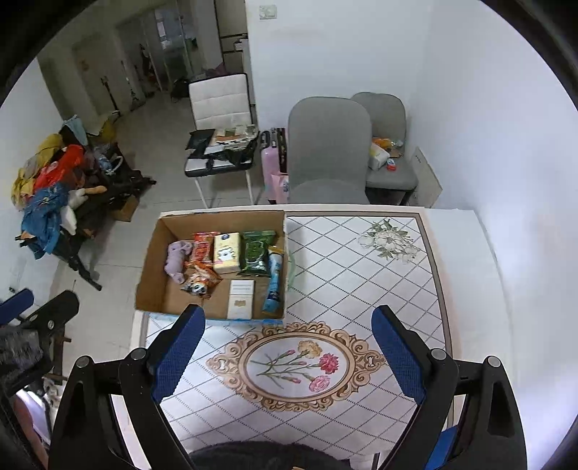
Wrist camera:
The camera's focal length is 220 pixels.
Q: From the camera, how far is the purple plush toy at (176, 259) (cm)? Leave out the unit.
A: 53.5
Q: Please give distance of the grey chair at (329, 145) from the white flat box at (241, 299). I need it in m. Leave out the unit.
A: 0.814
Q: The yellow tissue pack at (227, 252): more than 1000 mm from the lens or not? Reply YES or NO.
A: NO
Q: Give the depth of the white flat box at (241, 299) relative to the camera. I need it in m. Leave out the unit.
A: 0.498
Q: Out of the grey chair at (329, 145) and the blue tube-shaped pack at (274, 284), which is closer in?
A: blue tube-shaped pack
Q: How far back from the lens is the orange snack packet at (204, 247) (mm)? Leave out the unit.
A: 555
